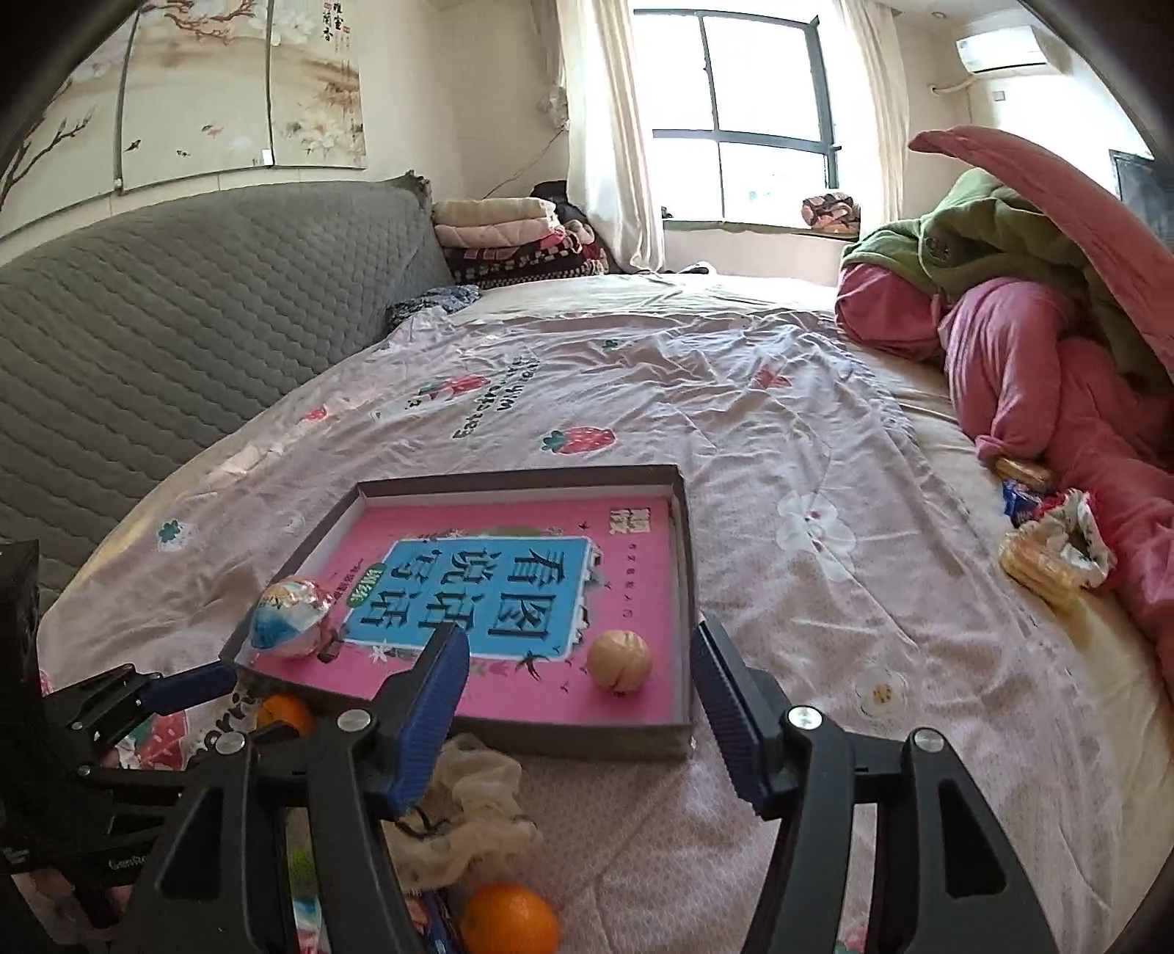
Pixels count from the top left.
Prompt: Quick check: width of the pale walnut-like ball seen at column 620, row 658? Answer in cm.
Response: ~3.3 centimetres

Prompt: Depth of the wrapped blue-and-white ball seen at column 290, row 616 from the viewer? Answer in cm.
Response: ~23.8 centimetres

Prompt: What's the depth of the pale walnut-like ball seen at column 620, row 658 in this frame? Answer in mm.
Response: ~208 millimetres

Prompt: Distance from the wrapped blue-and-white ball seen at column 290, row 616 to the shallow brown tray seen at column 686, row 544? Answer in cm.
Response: ~26.0 centimetres

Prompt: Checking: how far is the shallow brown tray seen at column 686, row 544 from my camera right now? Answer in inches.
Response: ~11.1 inches

